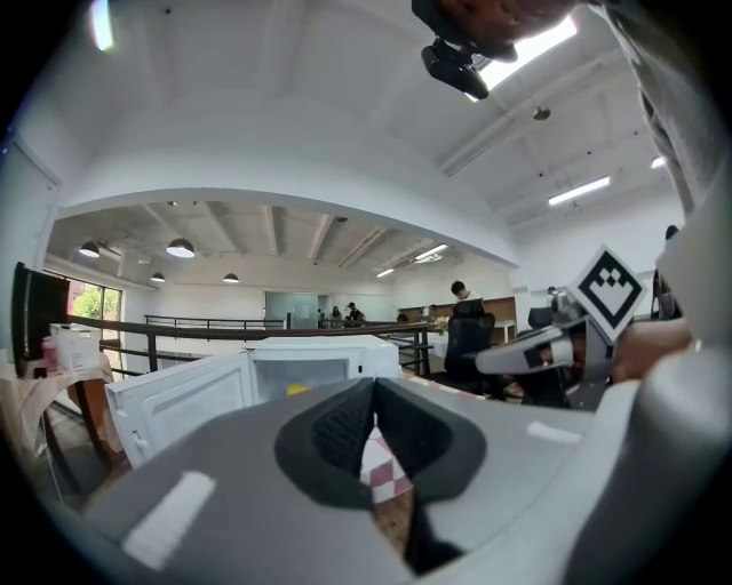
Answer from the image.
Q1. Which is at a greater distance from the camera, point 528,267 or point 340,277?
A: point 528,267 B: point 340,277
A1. B: point 340,277

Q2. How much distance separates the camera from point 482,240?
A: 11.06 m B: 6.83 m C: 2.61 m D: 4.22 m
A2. C: 2.61 m

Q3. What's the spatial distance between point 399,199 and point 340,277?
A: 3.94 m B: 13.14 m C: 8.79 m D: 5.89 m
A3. A: 3.94 m

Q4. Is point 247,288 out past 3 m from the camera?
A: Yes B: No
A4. A: Yes

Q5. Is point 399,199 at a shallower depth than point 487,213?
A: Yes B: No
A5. A: Yes

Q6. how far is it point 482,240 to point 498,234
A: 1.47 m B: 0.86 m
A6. B: 0.86 m

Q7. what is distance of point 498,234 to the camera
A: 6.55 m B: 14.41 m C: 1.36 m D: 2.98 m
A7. D: 2.98 m

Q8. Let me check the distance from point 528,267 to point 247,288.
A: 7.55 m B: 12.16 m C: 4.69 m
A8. A: 7.55 m

